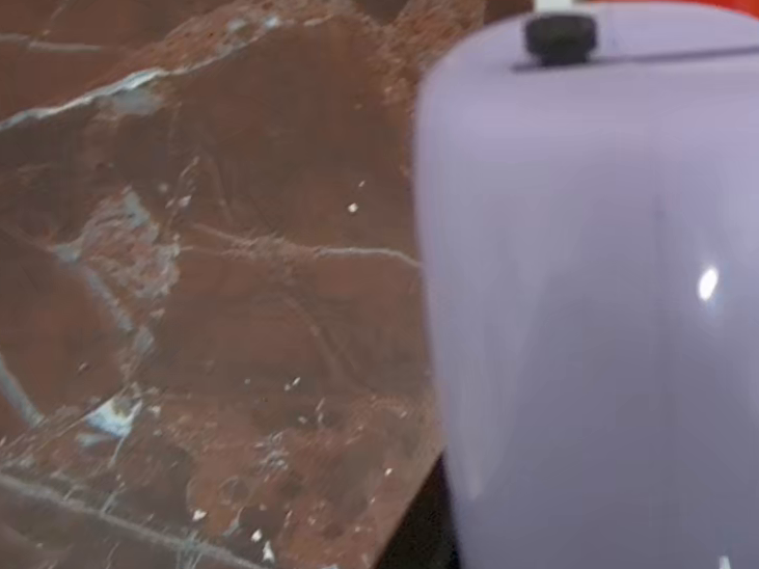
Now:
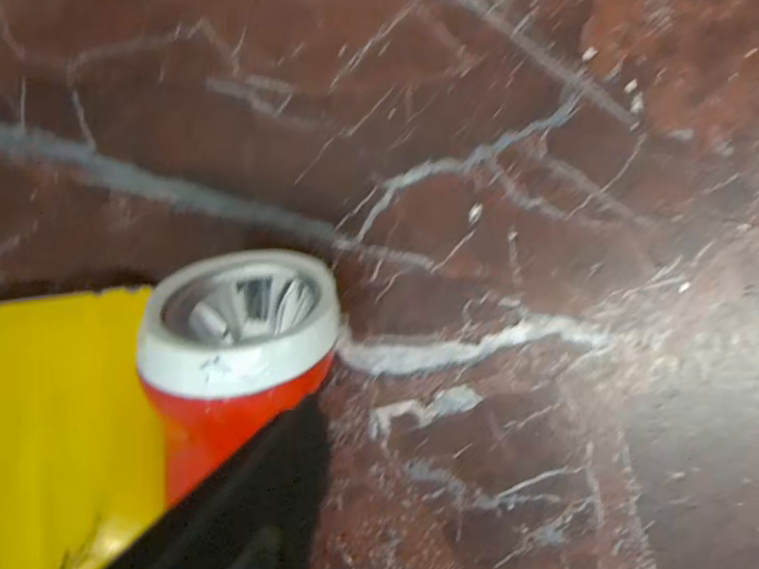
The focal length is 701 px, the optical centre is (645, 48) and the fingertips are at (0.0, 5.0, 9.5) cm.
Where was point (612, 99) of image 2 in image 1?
[236, 554]
